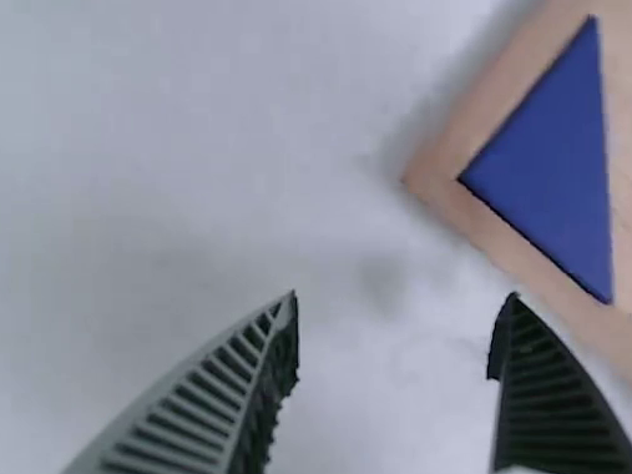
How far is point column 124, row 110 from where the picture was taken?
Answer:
About 14.3 cm
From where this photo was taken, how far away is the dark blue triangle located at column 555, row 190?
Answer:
About 13.3 cm
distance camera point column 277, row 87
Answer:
About 13.9 cm
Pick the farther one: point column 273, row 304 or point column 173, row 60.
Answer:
Point column 173, row 60
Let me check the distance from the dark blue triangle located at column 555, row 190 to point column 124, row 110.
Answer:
About 10.8 cm
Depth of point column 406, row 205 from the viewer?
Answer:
About 14.2 cm
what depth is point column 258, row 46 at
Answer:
About 13.8 cm
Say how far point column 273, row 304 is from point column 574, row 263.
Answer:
About 7.4 cm
